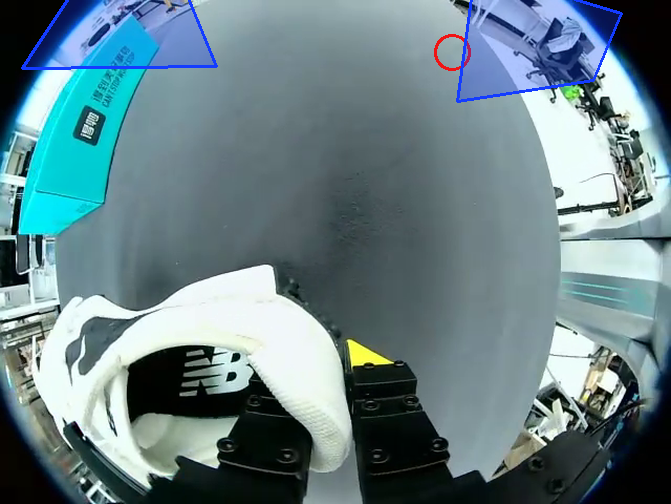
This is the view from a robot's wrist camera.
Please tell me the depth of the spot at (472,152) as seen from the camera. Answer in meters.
0.188 meters.
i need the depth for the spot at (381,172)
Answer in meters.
0.187 meters.
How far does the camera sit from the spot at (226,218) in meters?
0.186 meters.
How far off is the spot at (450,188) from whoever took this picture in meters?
0.189 meters.
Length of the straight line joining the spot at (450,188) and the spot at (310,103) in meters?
0.163 meters.
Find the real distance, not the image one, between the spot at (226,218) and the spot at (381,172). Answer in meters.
0.147 meters.
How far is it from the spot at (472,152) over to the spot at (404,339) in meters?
0.210 meters.
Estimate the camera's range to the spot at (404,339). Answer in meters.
0.192 meters.
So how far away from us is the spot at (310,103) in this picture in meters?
0.184 meters.
